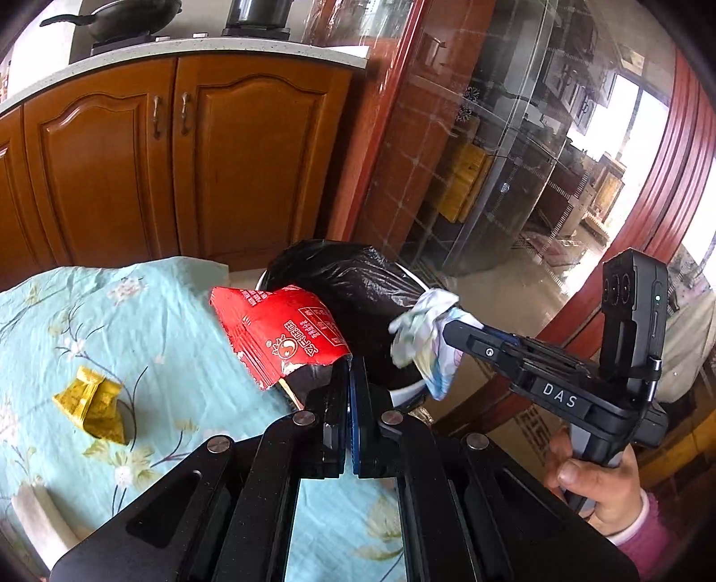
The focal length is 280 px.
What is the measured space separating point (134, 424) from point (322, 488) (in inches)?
6.40

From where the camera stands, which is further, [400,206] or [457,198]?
[400,206]

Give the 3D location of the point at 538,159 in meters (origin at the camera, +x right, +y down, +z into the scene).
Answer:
(0.299, -0.208, 0.310)

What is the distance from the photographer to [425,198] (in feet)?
1.800

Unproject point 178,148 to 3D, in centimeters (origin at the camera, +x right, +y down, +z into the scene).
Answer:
(-40.9, -35.9, 52.0)

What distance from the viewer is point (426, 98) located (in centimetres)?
47.8

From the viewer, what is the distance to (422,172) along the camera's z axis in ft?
1.757

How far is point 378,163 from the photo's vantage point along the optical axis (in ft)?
2.163

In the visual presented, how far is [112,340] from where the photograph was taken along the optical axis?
7.97 inches

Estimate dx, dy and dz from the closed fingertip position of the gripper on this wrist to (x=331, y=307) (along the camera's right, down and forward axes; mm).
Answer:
(-18, -17, 260)

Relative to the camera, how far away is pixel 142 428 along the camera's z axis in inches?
6.36

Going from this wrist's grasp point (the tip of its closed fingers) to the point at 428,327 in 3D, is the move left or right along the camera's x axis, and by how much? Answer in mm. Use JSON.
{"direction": "right", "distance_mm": 62}

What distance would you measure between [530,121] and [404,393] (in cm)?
44.4

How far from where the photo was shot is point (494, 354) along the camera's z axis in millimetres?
148

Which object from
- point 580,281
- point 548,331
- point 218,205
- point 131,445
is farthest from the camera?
point 218,205

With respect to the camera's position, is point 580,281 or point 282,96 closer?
point 580,281

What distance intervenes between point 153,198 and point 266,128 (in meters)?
0.351

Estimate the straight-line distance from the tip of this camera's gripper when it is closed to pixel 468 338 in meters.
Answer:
0.089

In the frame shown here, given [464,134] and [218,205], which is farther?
[218,205]

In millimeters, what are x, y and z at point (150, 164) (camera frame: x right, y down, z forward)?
(-483, -321, 505)

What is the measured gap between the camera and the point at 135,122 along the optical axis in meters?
0.410

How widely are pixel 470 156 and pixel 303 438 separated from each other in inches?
20.46

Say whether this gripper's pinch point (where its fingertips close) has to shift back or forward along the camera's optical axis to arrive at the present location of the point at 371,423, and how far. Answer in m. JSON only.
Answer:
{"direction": "back", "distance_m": 0.054}

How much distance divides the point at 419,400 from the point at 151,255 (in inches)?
32.35

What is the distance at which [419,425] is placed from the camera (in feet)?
0.238

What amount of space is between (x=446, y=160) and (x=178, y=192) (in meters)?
0.656

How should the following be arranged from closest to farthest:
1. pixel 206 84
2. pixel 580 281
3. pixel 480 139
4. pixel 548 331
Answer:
pixel 580 281 < pixel 548 331 < pixel 480 139 < pixel 206 84
